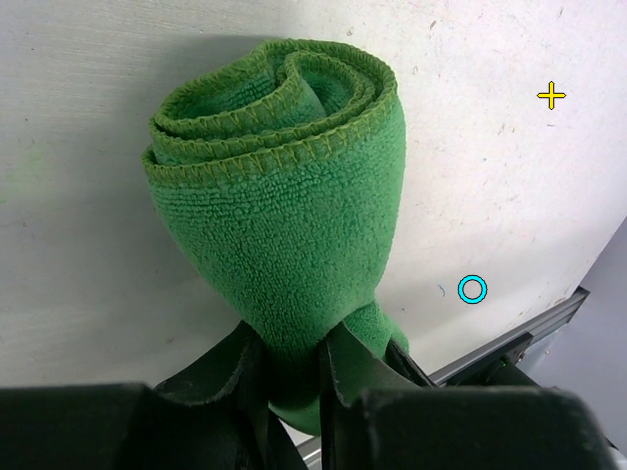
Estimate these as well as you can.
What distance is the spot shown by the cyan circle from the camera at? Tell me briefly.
0.349 m from the camera.
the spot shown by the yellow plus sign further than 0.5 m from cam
nope
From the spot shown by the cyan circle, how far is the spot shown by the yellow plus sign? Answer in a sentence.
It comes to 0.174 m.
